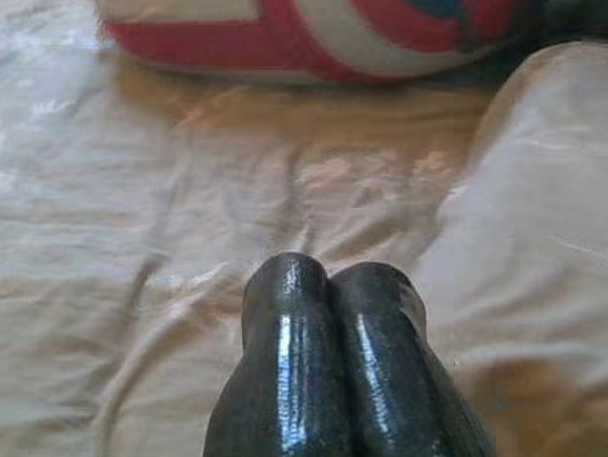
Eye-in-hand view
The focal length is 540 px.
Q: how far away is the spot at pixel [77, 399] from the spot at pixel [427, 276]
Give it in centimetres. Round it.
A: Around 26cm
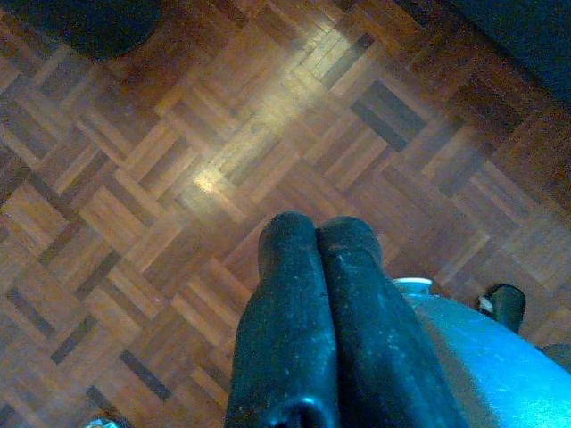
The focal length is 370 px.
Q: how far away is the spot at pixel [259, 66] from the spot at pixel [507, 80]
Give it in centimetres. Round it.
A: Around 45cm
